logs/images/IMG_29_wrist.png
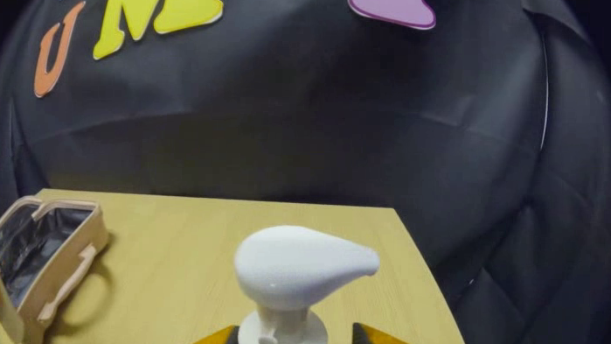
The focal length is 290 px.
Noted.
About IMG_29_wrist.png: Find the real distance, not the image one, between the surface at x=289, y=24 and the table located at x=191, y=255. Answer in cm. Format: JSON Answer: {"result_cm": 49.7}
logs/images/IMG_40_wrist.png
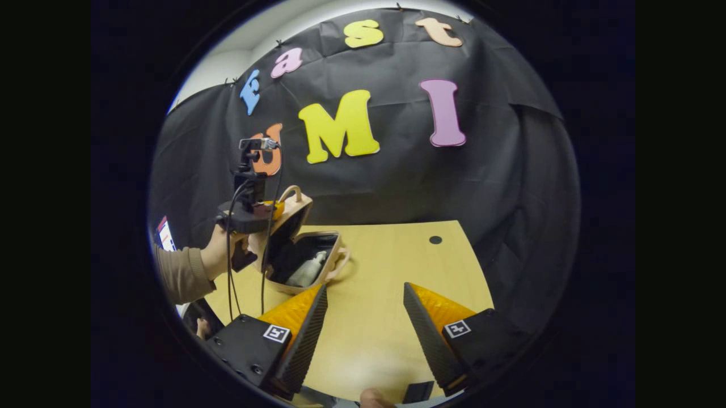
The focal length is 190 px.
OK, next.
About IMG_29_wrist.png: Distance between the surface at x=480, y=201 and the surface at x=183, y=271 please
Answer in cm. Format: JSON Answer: {"result_cm": 66.2}
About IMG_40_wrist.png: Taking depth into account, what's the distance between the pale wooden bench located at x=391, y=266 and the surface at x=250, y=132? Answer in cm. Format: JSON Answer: {"result_cm": 112.0}
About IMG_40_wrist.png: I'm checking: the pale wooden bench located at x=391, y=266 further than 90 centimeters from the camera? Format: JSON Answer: {"result": false}
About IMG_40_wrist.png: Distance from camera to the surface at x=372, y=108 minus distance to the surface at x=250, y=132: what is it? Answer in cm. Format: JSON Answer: {"result_cm": -20.3}
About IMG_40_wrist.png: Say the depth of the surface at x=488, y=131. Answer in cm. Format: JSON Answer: {"result_cm": 58.0}
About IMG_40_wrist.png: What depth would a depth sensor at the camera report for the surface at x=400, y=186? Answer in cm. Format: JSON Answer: {"result_cm": 80.1}
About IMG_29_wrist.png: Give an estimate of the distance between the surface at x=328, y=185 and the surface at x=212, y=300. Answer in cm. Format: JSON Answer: {"result_cm": 37.8}
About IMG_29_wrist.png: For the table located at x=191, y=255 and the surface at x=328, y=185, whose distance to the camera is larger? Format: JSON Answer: {"result": "surface at x=328, y=185"}
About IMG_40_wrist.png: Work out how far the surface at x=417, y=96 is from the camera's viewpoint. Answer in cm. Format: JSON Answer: {"result_cm": 58.0}
